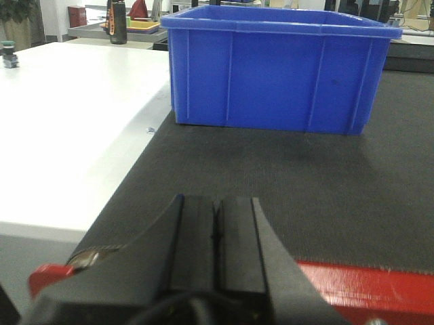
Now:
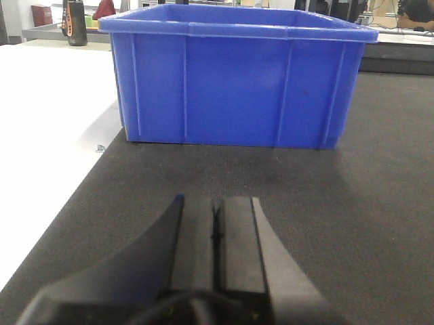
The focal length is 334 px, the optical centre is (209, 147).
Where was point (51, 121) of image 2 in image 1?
[107, 107]
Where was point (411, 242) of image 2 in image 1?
[424, 207]
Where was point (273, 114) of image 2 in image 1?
[306, 102]
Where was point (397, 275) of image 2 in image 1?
[409, 228]
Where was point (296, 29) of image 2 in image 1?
[328, 26]
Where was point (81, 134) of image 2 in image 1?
[133, 118]
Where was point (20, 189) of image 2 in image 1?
[93, 158]
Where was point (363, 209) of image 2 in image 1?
[384, 182]
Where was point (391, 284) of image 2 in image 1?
[404, 234]
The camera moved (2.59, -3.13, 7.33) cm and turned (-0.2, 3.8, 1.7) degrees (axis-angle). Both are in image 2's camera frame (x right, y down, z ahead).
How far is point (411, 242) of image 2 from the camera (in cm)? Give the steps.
Match in image 1: (424, 207)
Lens distortion: small
Corrected for the turn = (424, 207) rotated by (0.2, -3.8, -1.7) degrees = (395, 198)
Parallax in y = 198 - 242 = -44 px
Pixels from centre = 198 - 147 = 51 px
Depth = (focal length * move down - pixels from centre * move ahead) / parallax = (334 * (-3.13) - 51 * 7.33) / (-44) = (-1045.42 - 373.83) / (-44) = -1419.25 / (-44) = 32.3 cm
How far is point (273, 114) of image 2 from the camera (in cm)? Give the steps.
Match in image 1: (306, 102)
Lens distortion: small
Corrected for the turn = (306, 102) rotated by (0.2, -3.8, -1.7) degrees = (281, 99)
Parallax in y = 99 - 114 = -15 px
Pixels from centre = 99 - 147 = -48 px
Depth = (focal length * move down - pixels from centre * move ahead) / parallax = (334 * (-3.13) - (-48) * 7.33) / (-15) = (-1045.42 - (-351.84)) / (-15) = -693.58 / (-15) = 46.2 cm
